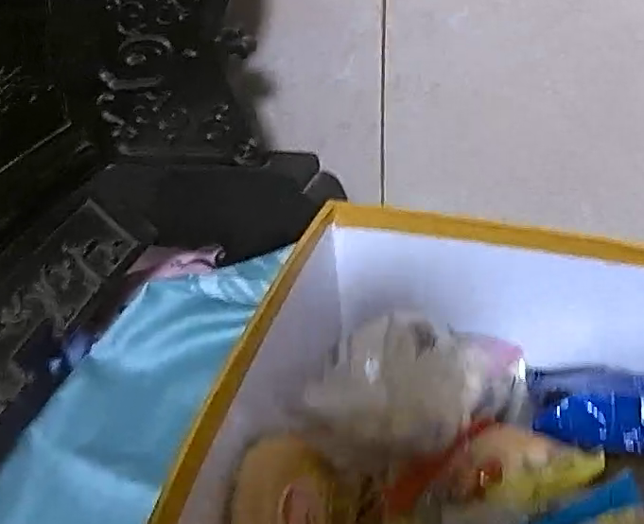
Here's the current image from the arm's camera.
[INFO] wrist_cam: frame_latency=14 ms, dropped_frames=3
Query: I want the one farther from the camera, the blue packet near (605, 420) or the point at (182, 196).
Result: The point at (182, 196)
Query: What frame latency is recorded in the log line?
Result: 14 ms
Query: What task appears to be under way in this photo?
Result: It appears that packaged items are being placed into or taken out of an open box.
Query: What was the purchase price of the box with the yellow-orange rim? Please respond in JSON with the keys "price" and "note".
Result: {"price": null, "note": "The price cannot be determined from the photo."}
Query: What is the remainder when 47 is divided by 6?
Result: The remainder is 5.
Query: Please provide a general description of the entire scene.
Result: An open box with a white interior and a yellow-orange rim holds several packaged items in assorted colours. To its left are a shiny light blue fabric or sheet and a dark, ornately carved piece of furniture. Pale tiles with a dark seam are visible in the background.
